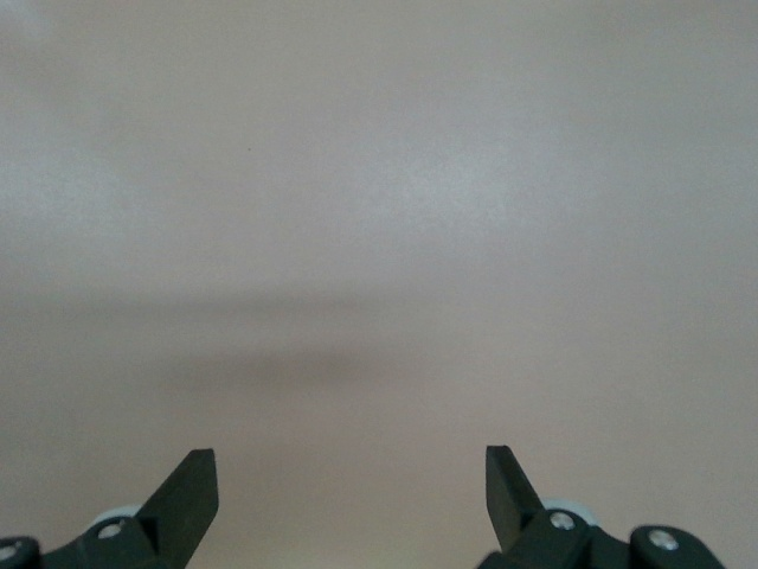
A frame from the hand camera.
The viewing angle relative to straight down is 7°.
